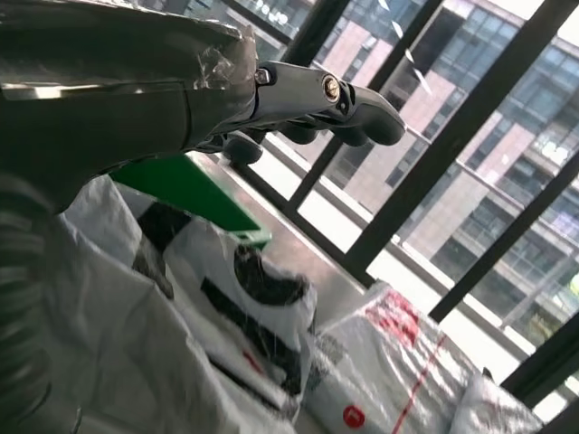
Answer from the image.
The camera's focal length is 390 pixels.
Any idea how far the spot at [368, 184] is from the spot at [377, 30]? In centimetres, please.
107.1

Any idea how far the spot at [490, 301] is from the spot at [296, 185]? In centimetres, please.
155.8

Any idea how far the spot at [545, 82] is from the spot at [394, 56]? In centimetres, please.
92.9

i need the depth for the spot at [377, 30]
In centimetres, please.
267.5

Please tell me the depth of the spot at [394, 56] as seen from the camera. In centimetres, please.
261.0

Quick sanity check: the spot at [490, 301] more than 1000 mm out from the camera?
yes

